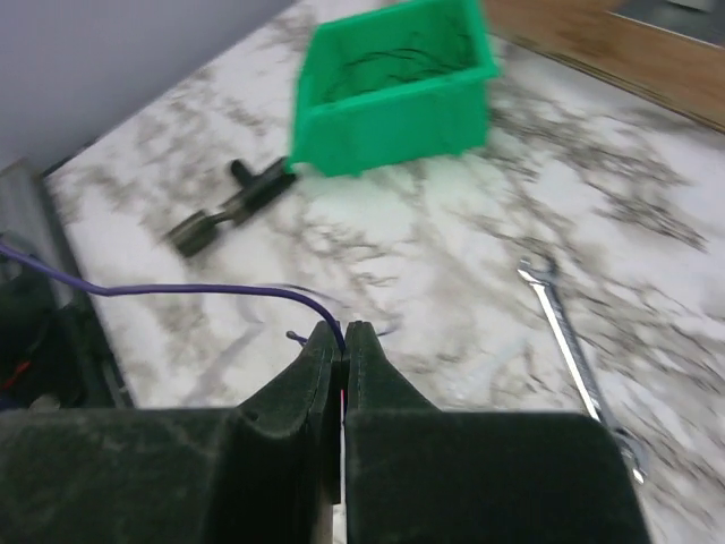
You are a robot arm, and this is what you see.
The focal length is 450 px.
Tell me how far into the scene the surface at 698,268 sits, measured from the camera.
0.284 metres
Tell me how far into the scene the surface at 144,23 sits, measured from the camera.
0.549 metres
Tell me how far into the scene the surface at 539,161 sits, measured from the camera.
0.358 metres
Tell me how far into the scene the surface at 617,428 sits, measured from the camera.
0.249 metres
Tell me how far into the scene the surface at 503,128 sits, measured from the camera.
0.384 metres
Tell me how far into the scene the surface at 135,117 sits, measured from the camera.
0.547 metres
